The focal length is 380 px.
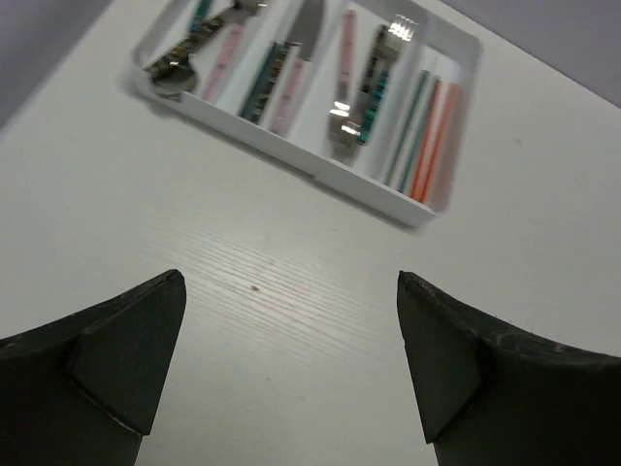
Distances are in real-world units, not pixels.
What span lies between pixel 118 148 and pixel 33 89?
91mm

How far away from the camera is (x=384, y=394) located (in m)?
0.354

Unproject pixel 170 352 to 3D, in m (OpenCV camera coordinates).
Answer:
(-0.046, 0.040, 0.132)

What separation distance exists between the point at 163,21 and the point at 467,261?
1.336ft

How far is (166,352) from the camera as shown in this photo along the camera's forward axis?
131 millimetres

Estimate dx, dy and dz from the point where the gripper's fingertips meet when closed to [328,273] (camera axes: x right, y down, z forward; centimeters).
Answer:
(3.0, 1.9, 22.2)

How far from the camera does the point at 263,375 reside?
32.9 cm

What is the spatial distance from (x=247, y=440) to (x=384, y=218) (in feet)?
0.815

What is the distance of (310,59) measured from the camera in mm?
434

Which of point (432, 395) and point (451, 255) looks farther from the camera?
point (451, 255)

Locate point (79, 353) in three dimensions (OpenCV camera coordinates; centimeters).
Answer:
(-4.8, 2.5, 8.0)

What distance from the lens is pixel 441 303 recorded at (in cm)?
10.6

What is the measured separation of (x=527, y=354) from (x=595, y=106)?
682mm

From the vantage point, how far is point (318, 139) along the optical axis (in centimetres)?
40.8

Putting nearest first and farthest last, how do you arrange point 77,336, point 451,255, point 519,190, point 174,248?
point 77,336 → point 174,248 → point 451,255 → point 519,190

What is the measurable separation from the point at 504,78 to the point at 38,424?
623 millimetres

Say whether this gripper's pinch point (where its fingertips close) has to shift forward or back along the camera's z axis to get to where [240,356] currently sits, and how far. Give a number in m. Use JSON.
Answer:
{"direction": "forward", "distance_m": 0.178}

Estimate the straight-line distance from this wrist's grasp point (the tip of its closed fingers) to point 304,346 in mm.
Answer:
212

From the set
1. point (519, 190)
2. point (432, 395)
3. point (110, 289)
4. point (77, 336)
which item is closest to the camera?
point (77, 336)

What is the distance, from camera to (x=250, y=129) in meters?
0.359

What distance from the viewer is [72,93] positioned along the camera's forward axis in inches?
13.75

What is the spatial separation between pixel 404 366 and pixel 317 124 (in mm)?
264

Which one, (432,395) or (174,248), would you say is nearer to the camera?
(432,395)

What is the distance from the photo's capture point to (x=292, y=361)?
33.9cm

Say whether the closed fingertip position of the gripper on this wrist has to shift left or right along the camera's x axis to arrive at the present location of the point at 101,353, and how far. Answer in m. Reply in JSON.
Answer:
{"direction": "left", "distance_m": 0.042}

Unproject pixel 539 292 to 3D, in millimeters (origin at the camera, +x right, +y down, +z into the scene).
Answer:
(275, 65, 440)

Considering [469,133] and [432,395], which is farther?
[469,133]
